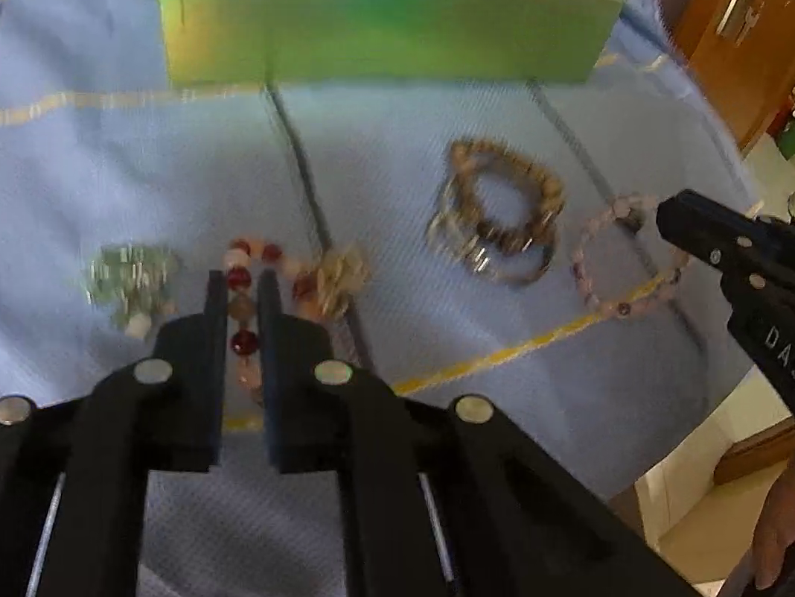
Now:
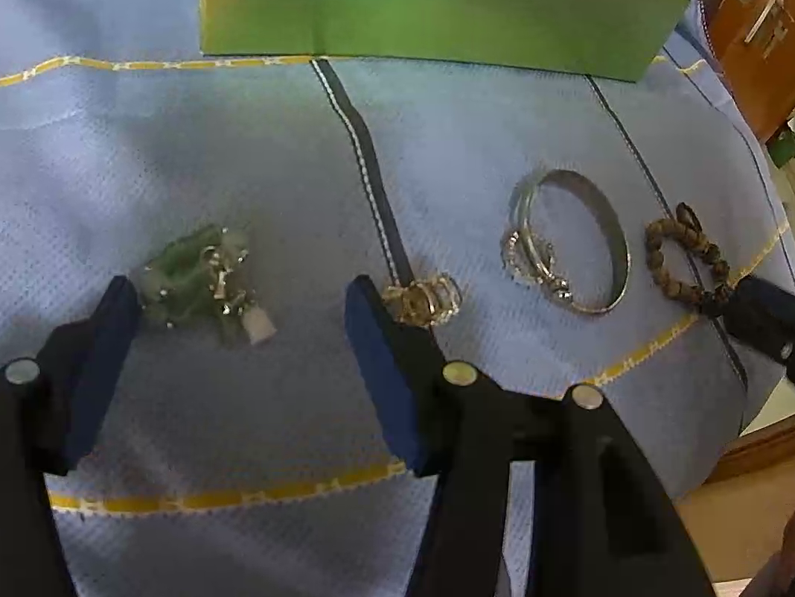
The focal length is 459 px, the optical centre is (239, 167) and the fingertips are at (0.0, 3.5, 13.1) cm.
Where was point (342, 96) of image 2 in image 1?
[286, 117]
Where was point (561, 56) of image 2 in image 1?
[502, 66]
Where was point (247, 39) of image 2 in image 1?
[208, 73]
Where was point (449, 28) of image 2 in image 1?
[391, 52]
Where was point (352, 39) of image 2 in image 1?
[301, 67]
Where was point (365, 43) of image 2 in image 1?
[313, 70]
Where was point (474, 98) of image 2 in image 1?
[412, 110]
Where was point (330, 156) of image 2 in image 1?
[272, 165]
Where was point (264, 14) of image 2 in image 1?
[220, 55]
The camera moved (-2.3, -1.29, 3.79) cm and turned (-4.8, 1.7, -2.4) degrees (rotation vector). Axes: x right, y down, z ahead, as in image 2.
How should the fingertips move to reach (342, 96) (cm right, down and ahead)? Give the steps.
In image 1: (286, 117)
Lens distortion: small
Without the rotation = (286, 117) rotated by (4.8, -1.7, 2.4) degrees = (276, 80)
Disparity in x = 276 - 342 = -66 px
Pixels from centre = 276 - 239 = 37 px
Depth = (focal length × move right - pixels from centre × move ahead) / disparity = (459 × (-2.3) - 37 × 3.79) / (-66) = (-1055.7 - 140.23) / (-66) = -1195.93 / (-66) = 18.1 cm
Right of the camera = (x - centre x) × depth / focal length = (342 - 239) × 18.1 / 459 = 4.1 cm
Down from the camera = (y - centre y) × depth / focal length = (96 - 167) × 18.1 / 459 = -2.8 cm
From the fingertips = (right, down, depth) - fingertips = (4.1, -2.8, 18.1) - (0.0, 3.5, 13.1) = (4.1, -6.3, 5.0) cm
Between the fingers? no
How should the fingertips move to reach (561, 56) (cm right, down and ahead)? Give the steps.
In image 1: (502, 66)
Lens distortion: too large to triangulate
Depth ≈ 19.1 cm
Right of the camera ≈ 16.8 cm
Down from the camera ≈ -5.8 cm
From the fingertips = (right, down, depth) - fingertips = (16.8, -5.8, 19.1) - (0.0, 3.5, 13.1) = (16.8, -9.3, 6.0) cm
Between the fingers? no
